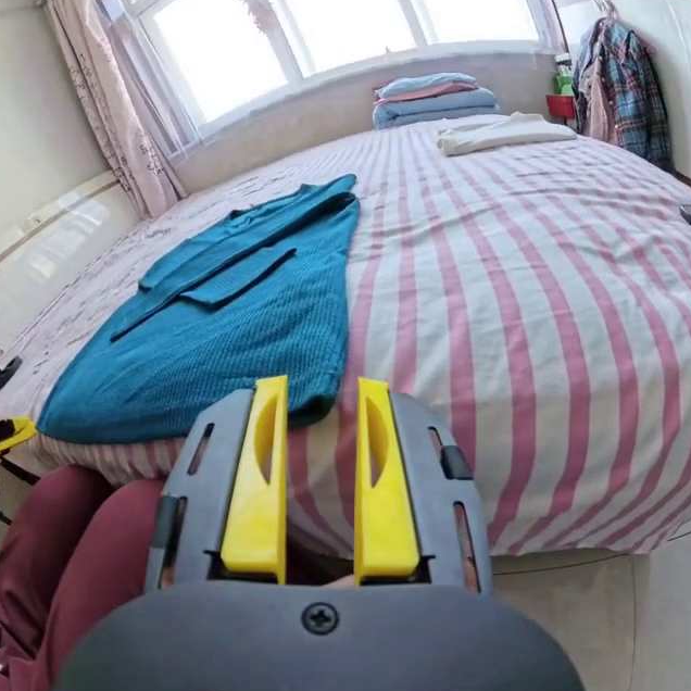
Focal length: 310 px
farther item, the spot at 136,391 vs the spot at 132,147 = the spot at 132,147
measured depth of the spot at 184,148 = 209.5 cm
closer to camera (the spot at 428,284 vs the spot at 475,163) = the spot at 428,284
dist the spot at 428,284 to the spot at 136,391 = 33.7 cm
